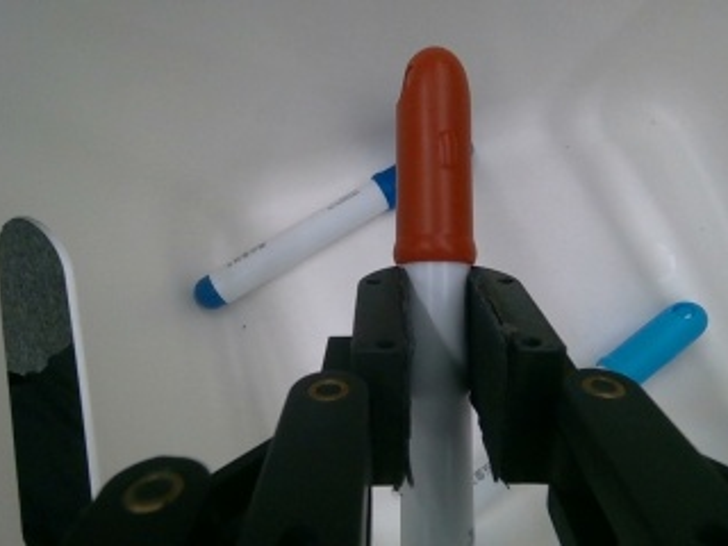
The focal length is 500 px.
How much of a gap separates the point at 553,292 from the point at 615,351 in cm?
3.5

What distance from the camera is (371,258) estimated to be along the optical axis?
8.35 inches

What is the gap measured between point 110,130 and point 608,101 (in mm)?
198

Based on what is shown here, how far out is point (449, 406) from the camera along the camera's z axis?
93 millimetres

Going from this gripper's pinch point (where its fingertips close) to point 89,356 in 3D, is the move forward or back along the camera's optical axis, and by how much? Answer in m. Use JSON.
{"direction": "forward", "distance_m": 0.028}

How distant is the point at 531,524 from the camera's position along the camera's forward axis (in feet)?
0.623

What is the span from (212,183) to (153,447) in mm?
101

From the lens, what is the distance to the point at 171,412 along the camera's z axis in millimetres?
169

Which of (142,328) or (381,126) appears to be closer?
(142,328)

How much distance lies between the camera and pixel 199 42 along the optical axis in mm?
149

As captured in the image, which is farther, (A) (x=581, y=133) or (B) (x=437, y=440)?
(A) (x=581, y=133)

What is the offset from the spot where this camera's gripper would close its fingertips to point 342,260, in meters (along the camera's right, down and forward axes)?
(-0.024, -0.012, 0.101)

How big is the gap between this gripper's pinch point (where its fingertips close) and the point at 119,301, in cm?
10.1

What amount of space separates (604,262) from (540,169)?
51mm

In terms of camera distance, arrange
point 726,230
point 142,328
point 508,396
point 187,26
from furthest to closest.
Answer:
point 726,230 → point 142,328 → point 187,26 → point 508,396

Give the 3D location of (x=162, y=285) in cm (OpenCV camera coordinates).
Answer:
(-7.3, 0.5, 18.4)

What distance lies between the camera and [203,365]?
19.7cm

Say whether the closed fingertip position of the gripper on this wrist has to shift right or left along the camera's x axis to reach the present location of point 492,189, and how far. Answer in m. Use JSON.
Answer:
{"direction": "right", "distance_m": 0.044}

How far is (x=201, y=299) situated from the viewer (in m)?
0.207

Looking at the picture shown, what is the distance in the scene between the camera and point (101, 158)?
154mm

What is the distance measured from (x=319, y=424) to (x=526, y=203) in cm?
18.5

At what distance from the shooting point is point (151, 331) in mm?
171

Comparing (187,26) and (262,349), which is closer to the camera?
(187,26)

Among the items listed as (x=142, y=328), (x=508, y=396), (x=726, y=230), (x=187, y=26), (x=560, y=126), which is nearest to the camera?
(x=508, y=396)

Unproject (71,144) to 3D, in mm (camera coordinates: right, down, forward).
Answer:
(-81, -36, 143)

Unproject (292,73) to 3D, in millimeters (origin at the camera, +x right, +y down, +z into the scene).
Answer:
(-24, -68, 169)

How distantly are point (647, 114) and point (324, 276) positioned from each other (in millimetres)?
160
